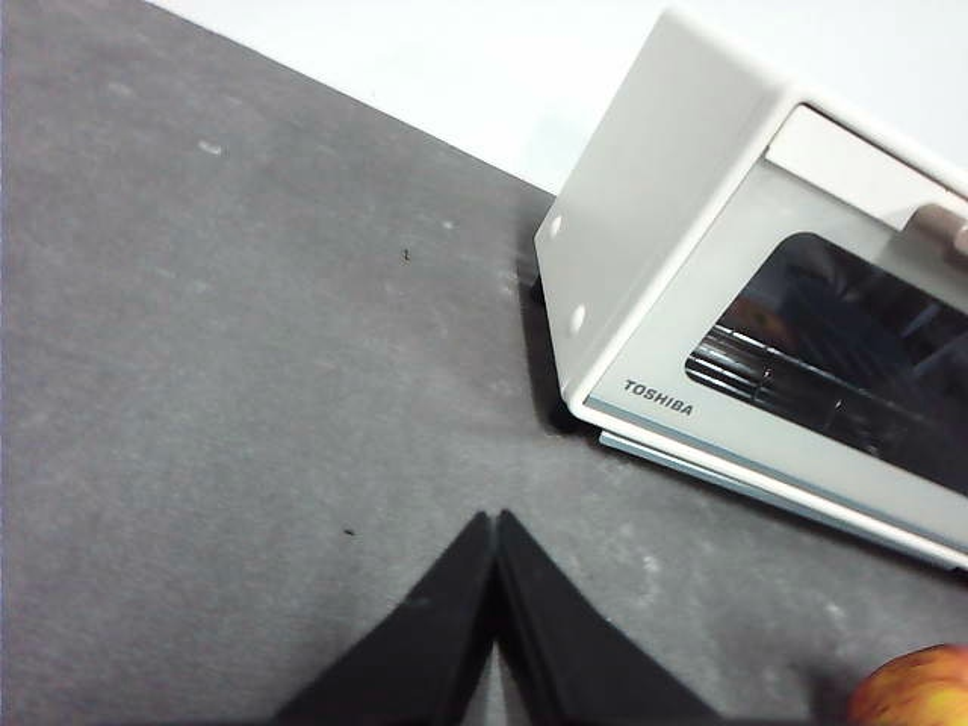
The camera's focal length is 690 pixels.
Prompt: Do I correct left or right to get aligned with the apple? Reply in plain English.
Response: Right, judging by the image.

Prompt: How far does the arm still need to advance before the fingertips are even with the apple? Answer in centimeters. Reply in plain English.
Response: 10.6 cm in the pointing direction.

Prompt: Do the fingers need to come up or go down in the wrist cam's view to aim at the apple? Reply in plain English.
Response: Shift down.

